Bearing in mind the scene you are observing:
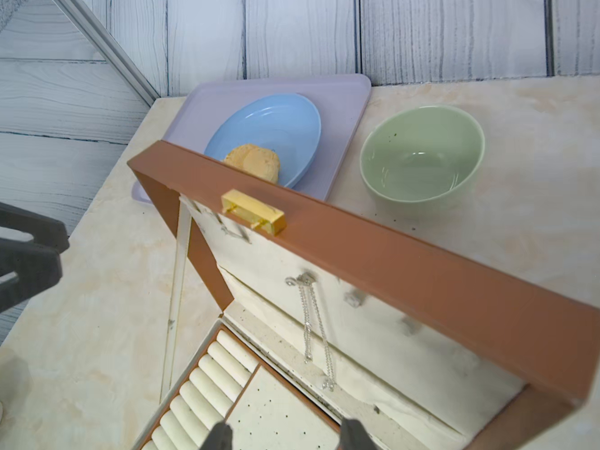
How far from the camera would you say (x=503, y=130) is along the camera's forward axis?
36.0 cm

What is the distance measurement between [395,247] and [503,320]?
0.125 ft

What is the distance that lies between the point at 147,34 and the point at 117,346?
0.513 metres

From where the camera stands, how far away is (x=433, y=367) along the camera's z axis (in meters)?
0.137

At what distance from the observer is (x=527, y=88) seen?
0.376m

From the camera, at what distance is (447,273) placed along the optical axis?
10.3cm

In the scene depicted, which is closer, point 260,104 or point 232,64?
point 260,104

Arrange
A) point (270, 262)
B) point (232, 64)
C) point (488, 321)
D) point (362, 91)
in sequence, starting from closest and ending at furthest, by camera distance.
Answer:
point (488, 321) < point (270, 262) < point (362, 91) < point (232, 64)

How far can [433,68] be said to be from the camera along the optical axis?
16.92 inches

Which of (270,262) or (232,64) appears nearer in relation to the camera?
(270,262)

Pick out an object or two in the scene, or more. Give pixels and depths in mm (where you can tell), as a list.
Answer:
- hook (304,278): 163 mm
- jewelry chain (306,330)

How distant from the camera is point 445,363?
128 millimetres

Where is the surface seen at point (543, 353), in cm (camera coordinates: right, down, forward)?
(6.6, 3.3, 8.5)

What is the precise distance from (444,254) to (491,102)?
35.4cm

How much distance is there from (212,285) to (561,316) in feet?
0.782

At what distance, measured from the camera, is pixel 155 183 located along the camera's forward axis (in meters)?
0.184

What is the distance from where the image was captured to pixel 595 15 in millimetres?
323

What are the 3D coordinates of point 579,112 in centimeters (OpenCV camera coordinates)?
(28.8, -10.7, 34.1)
